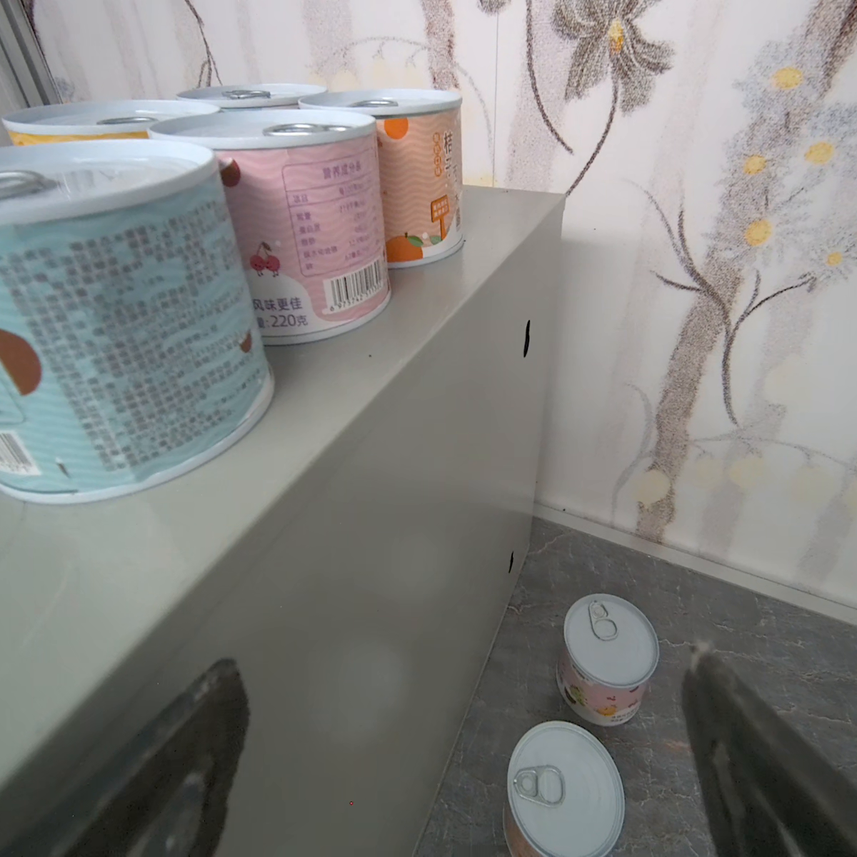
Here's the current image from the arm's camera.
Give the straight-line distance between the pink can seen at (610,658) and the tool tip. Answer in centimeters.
33.8
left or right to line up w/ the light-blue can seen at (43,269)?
left
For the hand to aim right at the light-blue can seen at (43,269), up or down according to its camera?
up
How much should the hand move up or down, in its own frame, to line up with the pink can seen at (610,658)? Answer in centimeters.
down: 24.8
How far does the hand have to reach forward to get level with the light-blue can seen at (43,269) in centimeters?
3.0
